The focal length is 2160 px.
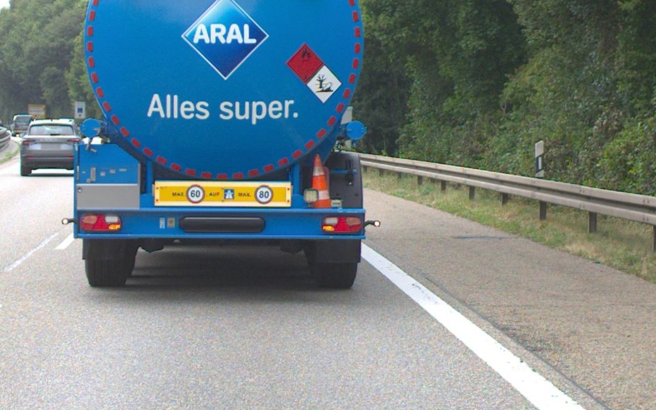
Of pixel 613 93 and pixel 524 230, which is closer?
pixel 524 230

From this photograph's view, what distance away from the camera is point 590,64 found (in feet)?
143

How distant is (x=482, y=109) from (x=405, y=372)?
160 ft

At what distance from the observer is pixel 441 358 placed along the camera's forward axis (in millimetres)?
14080

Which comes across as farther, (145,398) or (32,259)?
(32,259)

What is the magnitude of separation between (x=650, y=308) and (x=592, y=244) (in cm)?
841

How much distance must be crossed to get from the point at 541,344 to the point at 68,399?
4.43m

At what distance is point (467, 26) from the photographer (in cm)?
6014

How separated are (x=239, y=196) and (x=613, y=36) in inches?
1018

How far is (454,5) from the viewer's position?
192 ft

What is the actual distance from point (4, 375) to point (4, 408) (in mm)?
1379

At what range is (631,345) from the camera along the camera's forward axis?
1505 cm

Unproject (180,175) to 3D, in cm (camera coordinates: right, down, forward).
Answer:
(-124, -25, 1815)

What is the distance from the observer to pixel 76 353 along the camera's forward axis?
1399cm

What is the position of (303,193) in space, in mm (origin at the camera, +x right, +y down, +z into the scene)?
(-199, -88, 17352)

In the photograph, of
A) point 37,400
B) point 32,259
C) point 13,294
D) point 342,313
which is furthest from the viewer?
point 32,259

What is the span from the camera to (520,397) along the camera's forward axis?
12.2 metres

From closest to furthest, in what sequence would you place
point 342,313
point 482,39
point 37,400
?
point 37,400, point 342,313, point 482,39

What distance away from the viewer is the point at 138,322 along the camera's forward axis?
16242 mm

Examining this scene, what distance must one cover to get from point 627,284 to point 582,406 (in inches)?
342

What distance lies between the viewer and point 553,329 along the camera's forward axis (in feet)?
52.9

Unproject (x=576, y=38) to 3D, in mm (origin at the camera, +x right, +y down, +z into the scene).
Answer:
(5330, -3549, 46209)
